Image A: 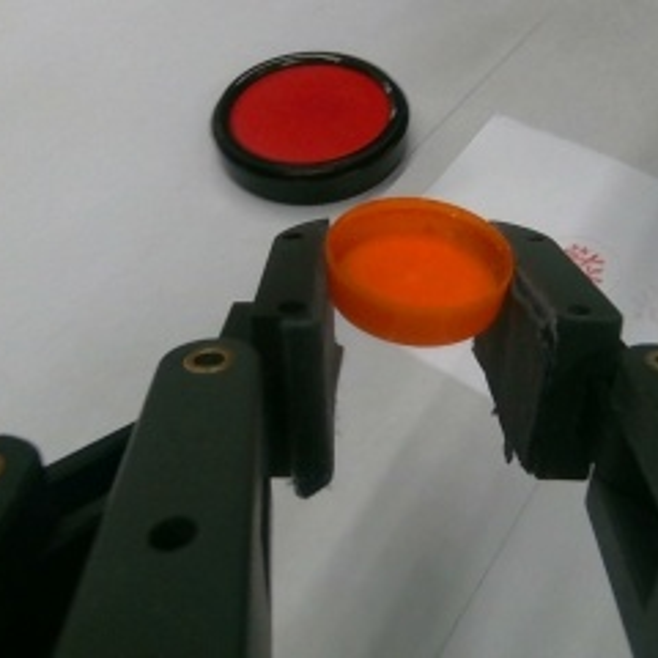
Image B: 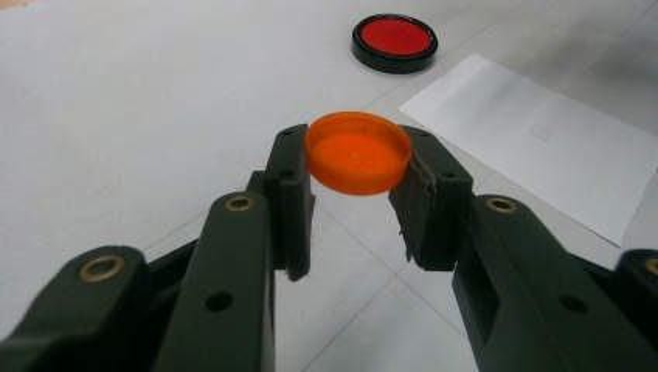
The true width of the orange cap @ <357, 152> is 32 mm.
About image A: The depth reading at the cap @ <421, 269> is 75 mm.
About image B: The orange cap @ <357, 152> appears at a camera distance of 106 mm.
